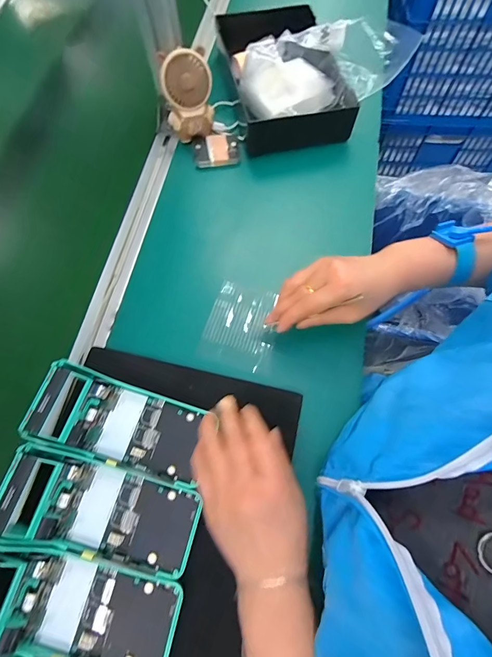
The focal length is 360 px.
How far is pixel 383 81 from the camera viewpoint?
19.60 inches

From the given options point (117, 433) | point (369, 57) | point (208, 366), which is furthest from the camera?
point (369, 57)

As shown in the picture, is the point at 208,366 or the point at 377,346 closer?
the point at 208,366

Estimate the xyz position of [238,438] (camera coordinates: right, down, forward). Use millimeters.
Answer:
(-7, 96, 308)

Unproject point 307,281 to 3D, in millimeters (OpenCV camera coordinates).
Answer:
(65, -49, 372)

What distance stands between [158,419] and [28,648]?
0.206 meters

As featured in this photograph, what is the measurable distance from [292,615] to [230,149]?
541 mm

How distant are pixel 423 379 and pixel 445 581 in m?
0.124

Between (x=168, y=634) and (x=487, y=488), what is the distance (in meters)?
0.279

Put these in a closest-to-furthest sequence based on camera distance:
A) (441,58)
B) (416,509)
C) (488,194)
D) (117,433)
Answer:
(416,509) < (117,433) < (488,194) < (441,58)

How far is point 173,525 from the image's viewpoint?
1.079ft

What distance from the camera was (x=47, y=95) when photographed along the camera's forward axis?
0.602 metres

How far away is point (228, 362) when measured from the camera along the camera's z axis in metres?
0.415

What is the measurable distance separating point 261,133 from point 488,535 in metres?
0.513

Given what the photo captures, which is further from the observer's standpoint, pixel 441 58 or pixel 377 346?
pixel 441 58

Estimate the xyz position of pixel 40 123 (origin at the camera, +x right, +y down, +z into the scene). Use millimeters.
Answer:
(-355, -354, 615)

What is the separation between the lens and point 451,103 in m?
0.974

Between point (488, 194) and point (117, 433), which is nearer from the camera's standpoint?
point (117, 433)

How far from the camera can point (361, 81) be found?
49.9 cm

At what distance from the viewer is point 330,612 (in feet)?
0.784

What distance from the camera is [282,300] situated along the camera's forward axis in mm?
385

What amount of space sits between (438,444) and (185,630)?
25.9cm

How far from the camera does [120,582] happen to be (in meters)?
0.314
